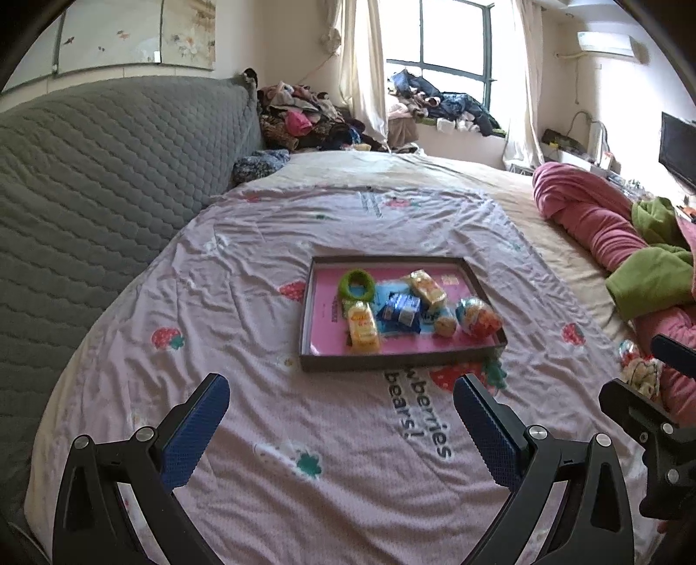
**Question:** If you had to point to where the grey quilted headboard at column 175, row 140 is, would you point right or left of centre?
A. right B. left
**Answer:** B. left

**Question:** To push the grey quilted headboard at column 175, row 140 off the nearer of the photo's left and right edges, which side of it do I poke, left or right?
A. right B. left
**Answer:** A. right

